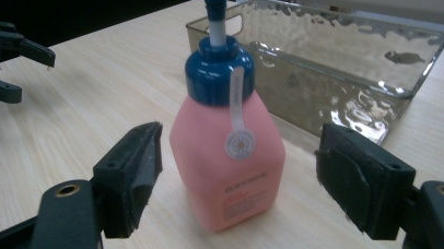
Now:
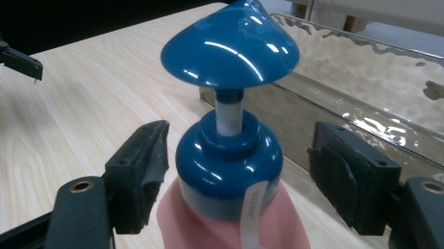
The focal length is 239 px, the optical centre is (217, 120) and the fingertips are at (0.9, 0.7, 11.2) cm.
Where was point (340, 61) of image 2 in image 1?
[313, 35]
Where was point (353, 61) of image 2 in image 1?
[324, 34]
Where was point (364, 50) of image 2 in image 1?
[332, 24]
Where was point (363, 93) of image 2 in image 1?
[335, 61]
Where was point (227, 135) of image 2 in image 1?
[217, 45]
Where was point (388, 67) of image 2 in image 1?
[352, 36]
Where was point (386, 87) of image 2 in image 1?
[353, 54]
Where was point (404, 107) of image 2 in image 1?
[369, 70]
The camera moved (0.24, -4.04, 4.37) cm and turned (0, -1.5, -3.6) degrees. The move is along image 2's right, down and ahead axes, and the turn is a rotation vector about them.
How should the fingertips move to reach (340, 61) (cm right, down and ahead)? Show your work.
Same point in image 1: (313, 35)
Lens distortion: small
Corrected for the turn = (313, 35) rotated by (0, 1.5, 3.6) degrees = (326, 41)
Disparity in y = 41 - 61 = -20 px
Pixels from centre = 41 - 120 = -79 px
Depth = (focal length × move down - pixels from centre × move ahead) / disparity = (239 × (-4.04) - (-79) × 4.37) / (-20) = (-965.56 - (-345.23)) / (-20) = -620.33 / (-20) = 31.0 cm
Right of the camera ≈ 16.1 cm
Down from the camera ≈ -7.7 cm
Offset = (right, down, depth) - fingertips = (16.1, -7.7, 31.0) - (0.9, 0.7, 11.2) = (15.2, -8.4, 19.8) cm
If I closed now, would that point be between the fingertips? no
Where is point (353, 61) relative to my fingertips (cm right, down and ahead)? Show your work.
Same point in image 1: (324, 34)
Lens distortion: small
Corrected for the turn = (324, 34) rotated by (0, 1.5, 3.6) degrees = (337, 40)
Disparity in y = 40 - 61 = -21 px
Pixels from centre = 40 - 120 = -80 px
Depth = (focal length × move down - pixels from centre × move ahead) / disparity = (239 × (-4.04) - (-80) × 4.37) / (-21) = (-965.56 - (-349.6)) / (-21) = -615.96 / (-21) = 29.3 cm
Right of the camera ≈ 16.9 cm
Down from the camera ≈ -7.2 cm
Offset = (right, down, depth) - fingertips = (16.9, -7.2, 29.3) - (0.9, 0.7, 11.2) = (16.0, -7.9, 18.1) cm
If I closed now, would that point be between the fingertips? no
